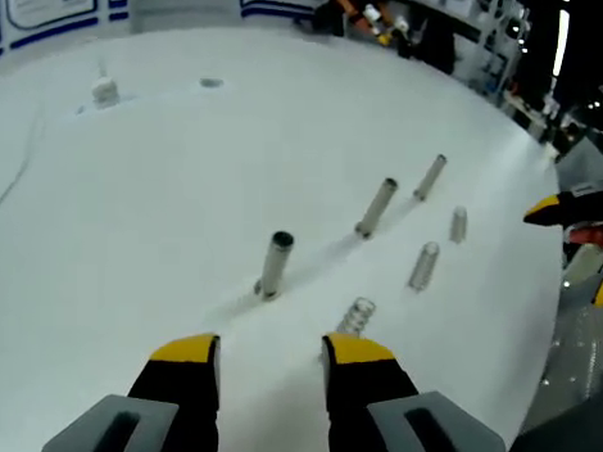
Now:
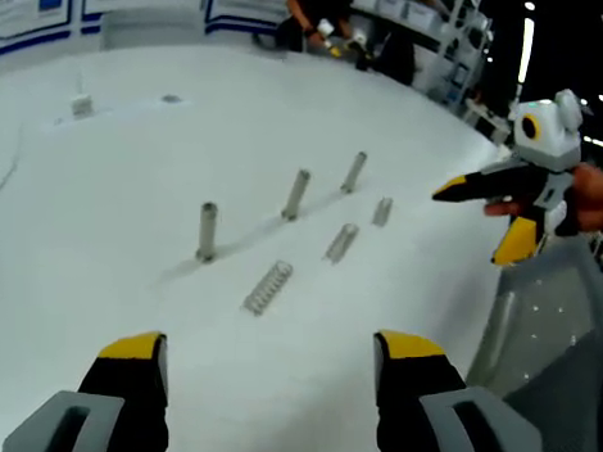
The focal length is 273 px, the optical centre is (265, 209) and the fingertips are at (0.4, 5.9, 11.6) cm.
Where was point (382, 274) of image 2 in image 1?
[465, 303]
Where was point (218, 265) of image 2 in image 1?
[284, 302]
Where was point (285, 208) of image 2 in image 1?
[360, 223]
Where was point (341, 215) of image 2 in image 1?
[417, 229]
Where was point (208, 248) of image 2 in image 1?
[272, 283]
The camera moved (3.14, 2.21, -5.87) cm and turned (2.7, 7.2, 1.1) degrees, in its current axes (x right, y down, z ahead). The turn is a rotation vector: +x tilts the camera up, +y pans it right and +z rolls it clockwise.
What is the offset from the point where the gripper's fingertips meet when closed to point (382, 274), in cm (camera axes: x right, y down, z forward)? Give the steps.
Match in image 1: (465, 303)
Lens distortion: too large to triangulate
Depth by eye ~ 26.0 cm
Right of the camera ~ 12.2 cm
Down from the camera ~ 6.8 cm
From the fingertips = (right, down, depth) - fingertips = (12.2, 6.8, 26.0) - (0.4, 5.9, 11.6) = (11.8, 0.9, 14.4) cm
Between the fingers? no
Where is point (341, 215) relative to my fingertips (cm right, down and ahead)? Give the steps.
Match in image 1: (417, 229)
Lens distortion: too large to triangulate
Depth by eye ~ 31.7 cm
Right of the camera ~ 9.1 cm
Down from the camera ~ 0.7 cm
From the fingertips = (right, down, depth) - fingertips = (9.1, 0.7, 31.7) - (0.4, 5.9, 11.6) = (8.7, -5.2, 20.1) cm
Between the fingers? no
